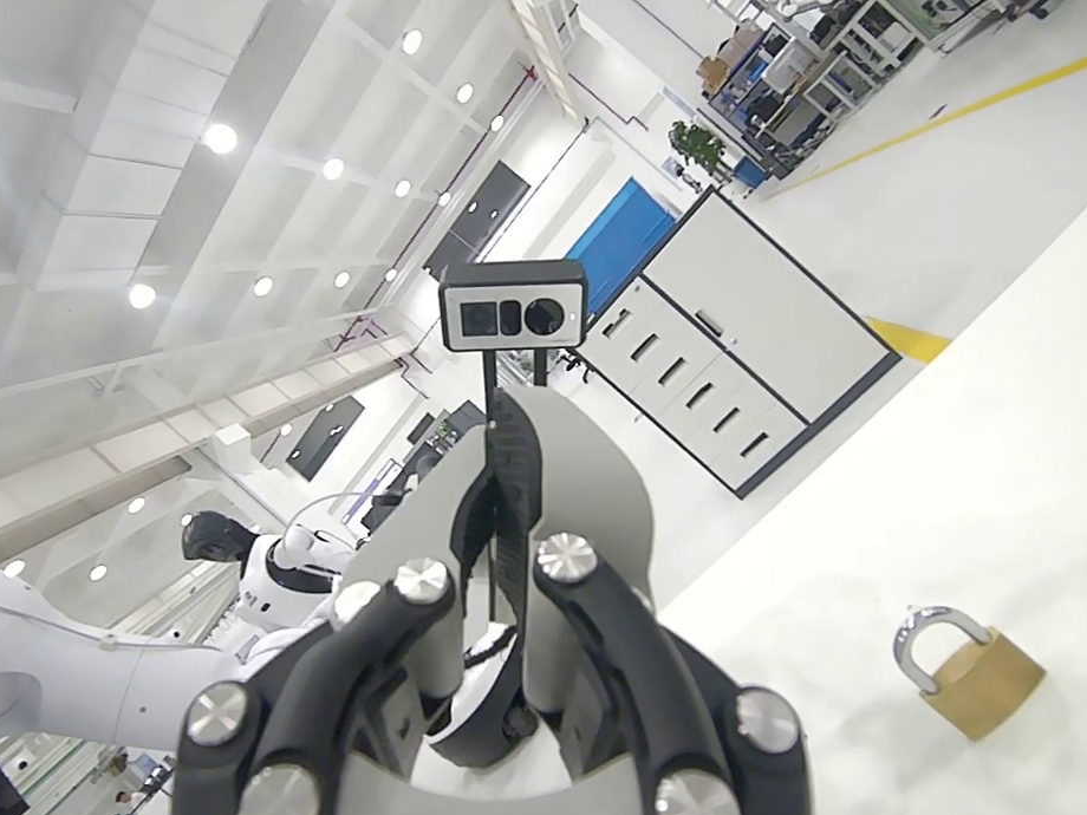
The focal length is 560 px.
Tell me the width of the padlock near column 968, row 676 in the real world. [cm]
My estimate is 4.3 cm.
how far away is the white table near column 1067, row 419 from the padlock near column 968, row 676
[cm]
~18.1 cm
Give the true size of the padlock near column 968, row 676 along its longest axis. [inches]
Somewhere around 2.4 in.
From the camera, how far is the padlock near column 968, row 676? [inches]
Approximately 9.0 in.
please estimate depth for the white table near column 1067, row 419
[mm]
301 mm, roughly.
